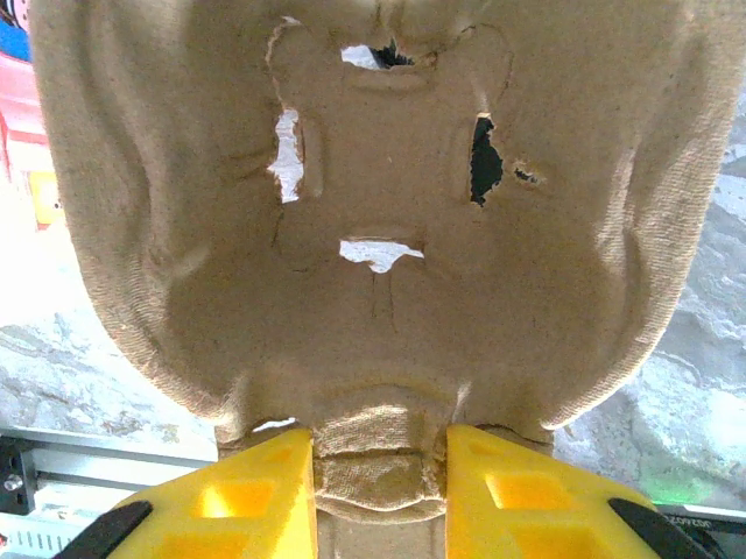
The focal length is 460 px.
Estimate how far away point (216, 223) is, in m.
0.088
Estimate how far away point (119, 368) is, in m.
0.364
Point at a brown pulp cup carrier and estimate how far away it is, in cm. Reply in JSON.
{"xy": [373, 210], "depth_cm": 10.3}
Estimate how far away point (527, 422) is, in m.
0.091
